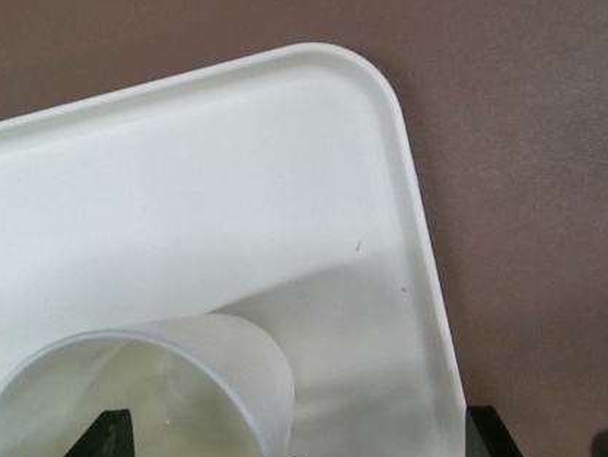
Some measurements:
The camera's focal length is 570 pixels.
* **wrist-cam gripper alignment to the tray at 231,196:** left 2.8 centimetres; up 5.9 centimetres
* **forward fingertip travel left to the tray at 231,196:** 5.7 centimetres
